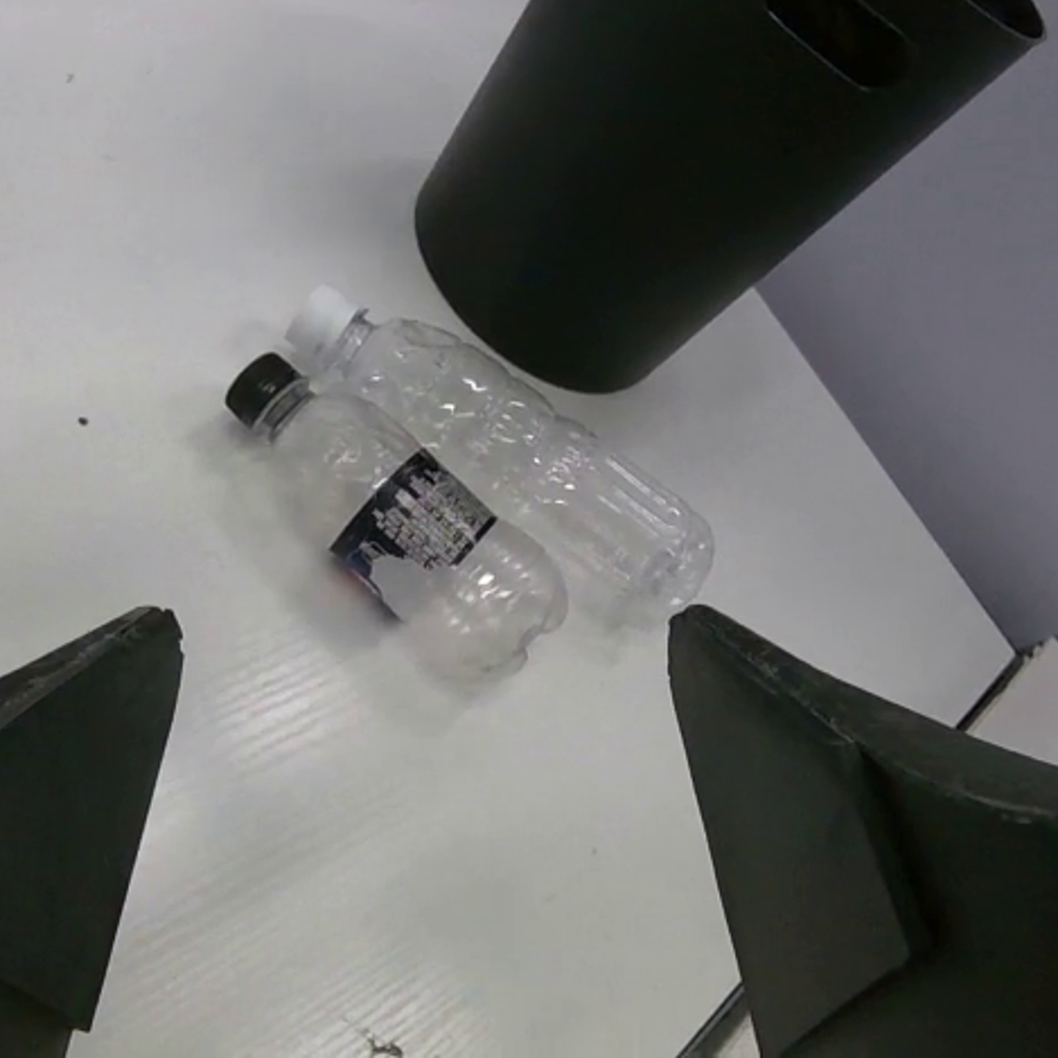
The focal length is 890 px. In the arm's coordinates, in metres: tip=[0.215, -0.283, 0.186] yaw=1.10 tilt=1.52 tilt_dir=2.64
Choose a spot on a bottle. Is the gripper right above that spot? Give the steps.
Bottle: at (477, 589)
Where the gripper would land: (164, 870)
Offset right in the image ≈ 0.086 m
Offset up in the image ≈ 0.102 m
Image right, in the arm's axes = (cos(yaw), sin(yaw)) = (cos(1.10), sin(1.10)) = (0.454, 0.891)
Image up, in the arm's axes = (-sin(yaw), cos(yaw)) = (-0.891, 0.454)
Move = offset right × image right + offset up × image up = 0.086 × (0.454, 0.891) + 0.102 × (-0.891, 0.454) = (-0.052, 0.123) m
New position = tip + move = (0.215, -0.283) + (-0.052, 0.123) = (0.163, -0.160) m
Length of the move = √((-0.052)² + 0.123²) = 0.134 m
Lined up (within 0.02 m)? 0.134 ≥ 0.02, so no
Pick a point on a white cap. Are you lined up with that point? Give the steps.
White cap: at (321, 323)
Where the gripper would land: (164, 870)
Offset right in the image ≈ 0.015 m
Offset up in the image ≈ 0.214 m
Image right, in the arm's axes = (cos(yaw), sin(yaw)) = (cos(1.10), sin(1.10)) = (0.454, 0.891)
Image up, in the arm's axes = (-sin(yaw), cos(yaw)) = (-0.891, 0.454)
Move = offset right × image right + offset up × image up = 0.015 × (0.454, 0.891) + 0.214 × (-0.891, 0.454) = (-0.184, 0.111) m
New position = tip + move = (0.215, -0.283) + (-0.184, 0.111) = (0.031, -0.172) m
Length of the move = √((-0.184)² + 0.111²) = 0.215 m
Lined up (within 0.02 m)? 0.215 ≥ 0.02, so no
